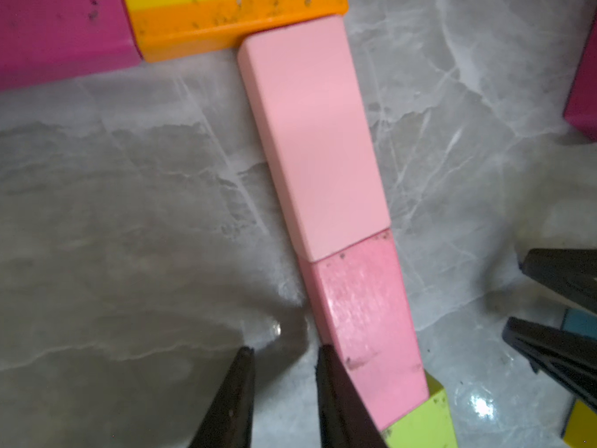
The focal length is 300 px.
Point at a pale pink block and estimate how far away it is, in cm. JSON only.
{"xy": [296, 65], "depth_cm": 8.0}
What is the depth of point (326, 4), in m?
0.081
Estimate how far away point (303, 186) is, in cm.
8.3
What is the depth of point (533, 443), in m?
0.146
